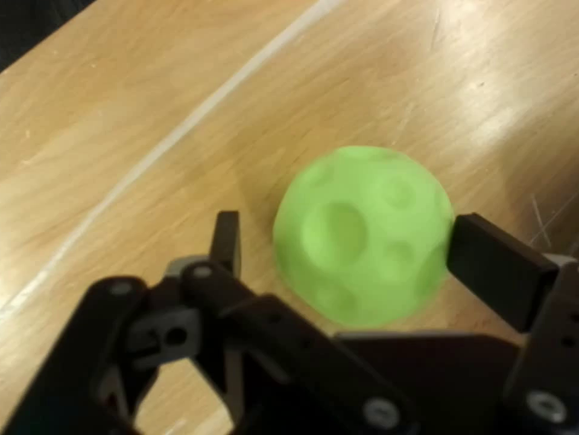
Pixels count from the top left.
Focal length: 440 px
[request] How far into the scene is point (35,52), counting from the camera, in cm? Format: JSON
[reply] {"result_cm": 17.6}
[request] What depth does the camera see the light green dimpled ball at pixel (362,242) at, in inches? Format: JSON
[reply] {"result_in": 5.5}
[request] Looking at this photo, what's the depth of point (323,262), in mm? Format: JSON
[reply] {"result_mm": 144}
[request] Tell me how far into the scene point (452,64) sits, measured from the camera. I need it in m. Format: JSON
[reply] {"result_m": 0.199}
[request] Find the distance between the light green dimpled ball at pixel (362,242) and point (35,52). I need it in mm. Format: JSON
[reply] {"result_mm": 150}
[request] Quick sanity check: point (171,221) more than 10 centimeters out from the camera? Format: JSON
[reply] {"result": true}
